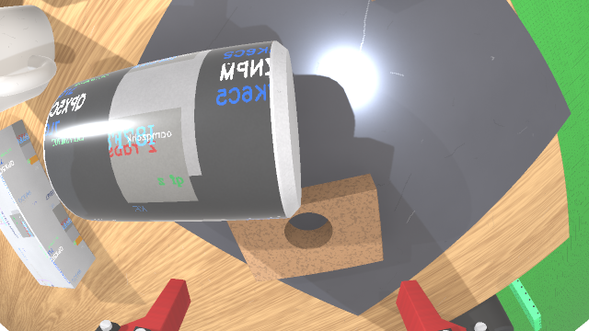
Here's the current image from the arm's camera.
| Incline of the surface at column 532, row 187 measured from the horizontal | 0 degrees |
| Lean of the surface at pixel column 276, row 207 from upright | 62 degrees |
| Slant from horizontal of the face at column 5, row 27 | 90 degrees |
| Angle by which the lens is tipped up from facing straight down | 27 degrees |
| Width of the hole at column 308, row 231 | 2.9 cm |
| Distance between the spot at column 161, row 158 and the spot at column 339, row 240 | 11.9 cm |
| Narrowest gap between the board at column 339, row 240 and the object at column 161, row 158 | 1.8 cm |
